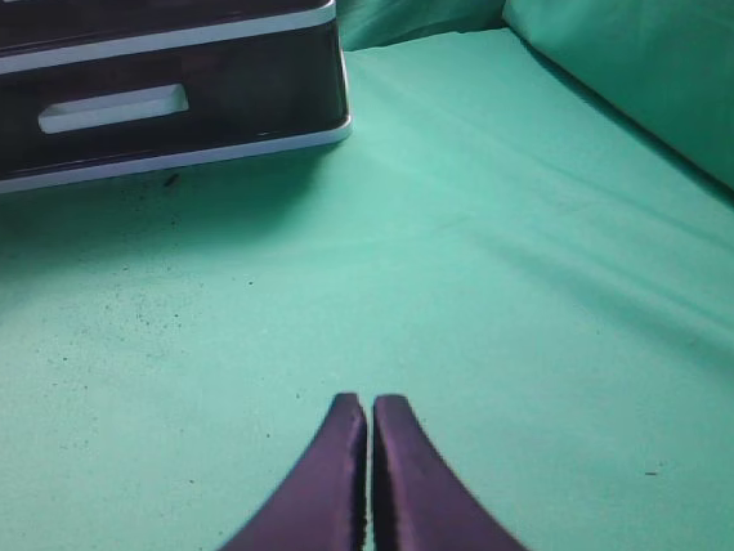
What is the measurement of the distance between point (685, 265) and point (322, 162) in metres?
0.23

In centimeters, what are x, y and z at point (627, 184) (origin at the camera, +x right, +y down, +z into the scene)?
(16.3, -5.7, 39.3)

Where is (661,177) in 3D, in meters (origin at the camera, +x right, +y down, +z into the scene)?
(0.184, -0.062, 0.396)

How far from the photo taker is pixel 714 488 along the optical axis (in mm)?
262

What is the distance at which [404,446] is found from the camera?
0.10 m

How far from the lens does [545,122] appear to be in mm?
445

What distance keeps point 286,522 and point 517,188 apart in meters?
0.35

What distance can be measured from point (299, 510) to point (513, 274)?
29.1 centimetres

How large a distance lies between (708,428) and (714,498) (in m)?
0.03

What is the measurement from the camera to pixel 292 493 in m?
0.08

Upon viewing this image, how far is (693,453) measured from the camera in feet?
0.89

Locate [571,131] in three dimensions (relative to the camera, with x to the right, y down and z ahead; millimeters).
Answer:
(141, -99, 434)

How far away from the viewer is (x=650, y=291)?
335 millimetres

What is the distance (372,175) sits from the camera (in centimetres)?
42.1

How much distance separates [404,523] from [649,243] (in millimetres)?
326

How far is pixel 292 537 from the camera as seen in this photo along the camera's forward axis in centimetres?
7.2

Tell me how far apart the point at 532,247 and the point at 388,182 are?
0.348 feet

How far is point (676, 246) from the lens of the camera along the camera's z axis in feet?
1.16
